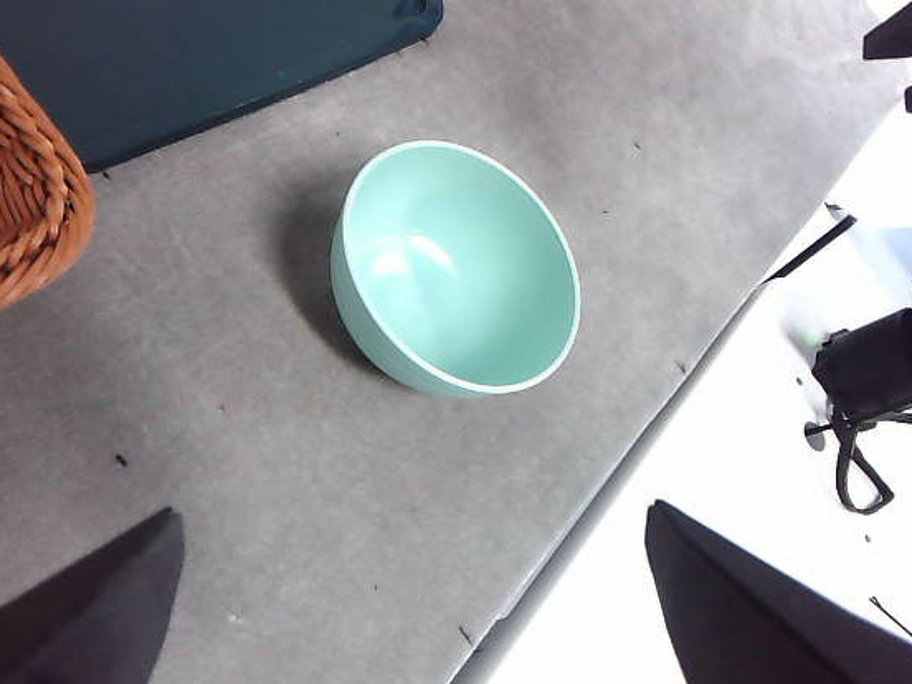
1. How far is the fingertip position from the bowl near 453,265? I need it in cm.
27.3 centimetres, roughly.
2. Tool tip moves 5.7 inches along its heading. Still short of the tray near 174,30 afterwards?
Yep
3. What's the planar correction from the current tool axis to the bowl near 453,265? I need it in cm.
It's 1.8 centimetres right and 2.6 centimetres down.
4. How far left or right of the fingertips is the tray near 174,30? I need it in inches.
Maybe 4.6 inches left.
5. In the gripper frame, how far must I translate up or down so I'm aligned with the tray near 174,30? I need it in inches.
It's 3.4 inches up in the gripper's frame.
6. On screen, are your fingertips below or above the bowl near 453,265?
In the shot, the fingertips are below the bowl near 453,265.
